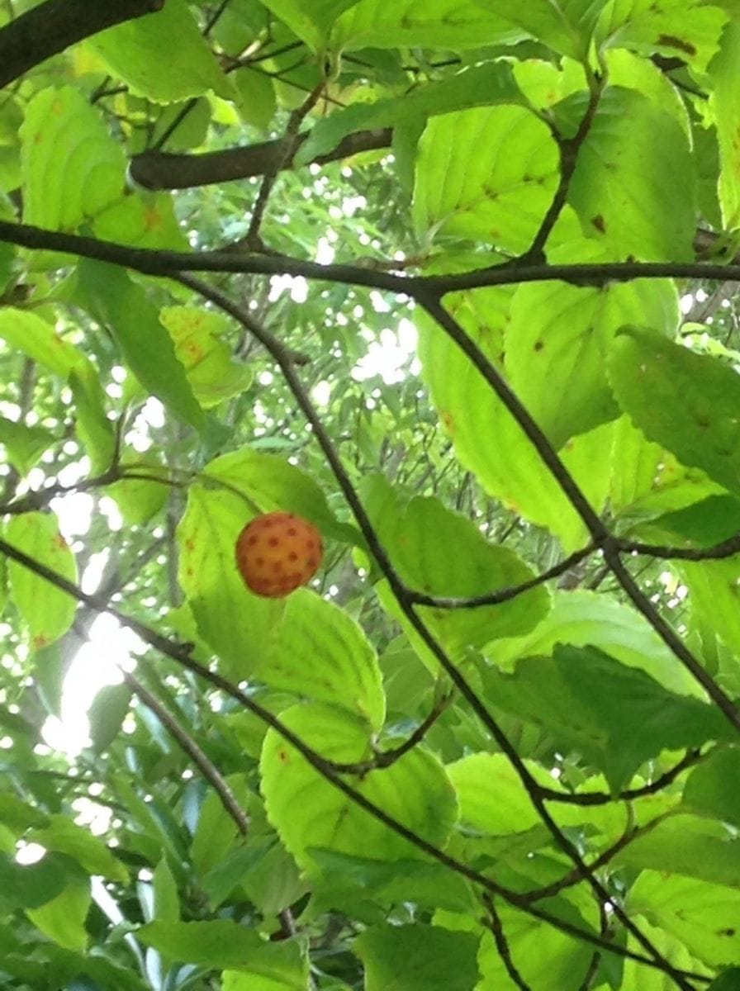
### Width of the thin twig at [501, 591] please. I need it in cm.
0.3 centimeters

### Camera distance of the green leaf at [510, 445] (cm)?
49.0 centimeters

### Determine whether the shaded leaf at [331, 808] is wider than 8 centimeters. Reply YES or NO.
NO

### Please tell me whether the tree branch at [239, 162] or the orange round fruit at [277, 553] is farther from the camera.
the tree branch

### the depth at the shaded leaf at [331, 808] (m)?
0.496 meters

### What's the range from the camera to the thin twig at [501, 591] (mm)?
437 millimeters

